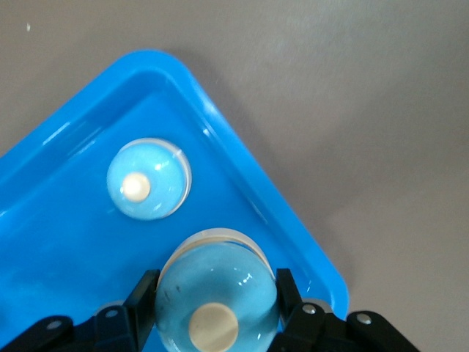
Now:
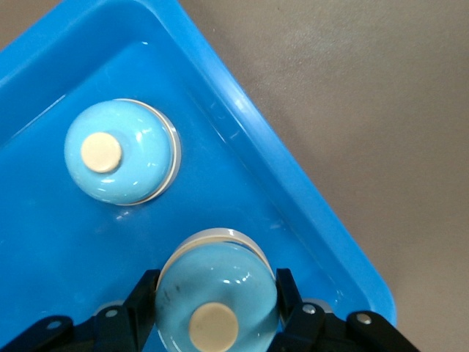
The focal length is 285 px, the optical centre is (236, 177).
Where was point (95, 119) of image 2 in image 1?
[130, 162]
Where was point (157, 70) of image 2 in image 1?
[173, 114]
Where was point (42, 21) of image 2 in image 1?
[89, 87]
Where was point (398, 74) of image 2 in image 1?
[361, 116]
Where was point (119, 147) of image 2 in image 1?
[148, 183]
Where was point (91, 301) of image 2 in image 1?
[124, 286]
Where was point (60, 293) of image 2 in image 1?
[101, 280]
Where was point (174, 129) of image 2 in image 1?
[186, 161]
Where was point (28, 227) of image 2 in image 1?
[76, 231]
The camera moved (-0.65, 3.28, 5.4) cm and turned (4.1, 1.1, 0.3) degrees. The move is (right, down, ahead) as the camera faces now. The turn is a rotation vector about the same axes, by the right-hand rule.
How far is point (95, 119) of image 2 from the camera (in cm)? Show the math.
Same point in image 1: (130, 162)
Lens distortion: small
Without the rotation = (130, 162) rotated by (-4.1, -1.1, -0.3) degrees = (124, 183)
Disparity in y = 183 − 119 = 64 px
Pixels from centre = 183 − 177 = 6 px
Depth = (focal length × move down − pixels from centre × move ahead) ÷ disparity = (285 × 3.28 − 6 × 5.4) ÷ 64 = (934.8 − 32.4) ÷ 64 = 902.4 ÷ 64 = 14.1 cm
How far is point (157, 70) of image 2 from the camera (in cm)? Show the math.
Same point in image 1: (173, 114)
Lens distortion: small
Without the rotation = (173, 114) rotated by (-4.1, -1.1, -0.3) degrees = (168, 135)
Disparity in y = 135 − 70 = 65 px
Pixels from centre = 135 − 177 = -42 px
Depth = (focal length × move down − pixels from centre × move ahead) ÷ disparity = (285 × 3.28 − (-42) × 5.4) ÷ 65 = (934.8 − (-226.8)) ÷ 65 = 1161.6 ÷ 65 = 17.9 cm
